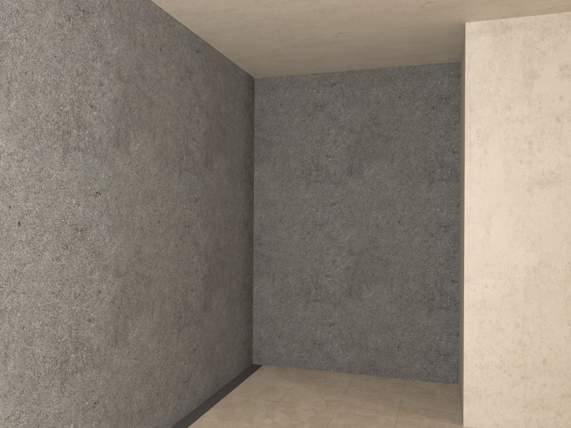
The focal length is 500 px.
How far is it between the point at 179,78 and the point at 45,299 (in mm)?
1620

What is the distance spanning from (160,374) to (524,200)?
7.83ft

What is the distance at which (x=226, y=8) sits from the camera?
9.48 feet

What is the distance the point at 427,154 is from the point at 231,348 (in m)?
2.17

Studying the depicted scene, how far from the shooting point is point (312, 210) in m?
4.18

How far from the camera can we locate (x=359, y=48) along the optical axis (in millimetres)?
3553

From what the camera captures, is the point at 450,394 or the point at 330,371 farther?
the point at 330,371

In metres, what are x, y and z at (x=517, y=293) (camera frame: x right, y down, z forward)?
(1.39, 0.48, 2.98)

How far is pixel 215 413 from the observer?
3237 millimetres

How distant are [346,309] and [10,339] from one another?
271 centimetres

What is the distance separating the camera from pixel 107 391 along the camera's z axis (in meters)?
2.44

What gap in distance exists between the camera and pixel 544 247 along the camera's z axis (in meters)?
2.93

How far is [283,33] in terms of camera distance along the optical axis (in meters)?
3.28

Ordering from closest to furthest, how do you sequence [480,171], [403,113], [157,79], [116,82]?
[116,82]
[157,79]
[480,171]
[403,113]

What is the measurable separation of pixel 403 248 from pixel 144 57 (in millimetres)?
2399

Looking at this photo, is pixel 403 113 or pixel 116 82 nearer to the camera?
pixel 116 82

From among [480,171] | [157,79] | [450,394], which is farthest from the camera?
[450,394]

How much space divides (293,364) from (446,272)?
1489mm

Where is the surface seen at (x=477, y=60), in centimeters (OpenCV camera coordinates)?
(118, -95, 305)

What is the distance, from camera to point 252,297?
4.32 meters

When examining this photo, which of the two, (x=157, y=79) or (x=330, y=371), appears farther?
(x=330, y=371)

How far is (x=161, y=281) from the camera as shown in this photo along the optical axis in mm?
2904

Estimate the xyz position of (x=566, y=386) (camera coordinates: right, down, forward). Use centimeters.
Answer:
(164, 101, 289)
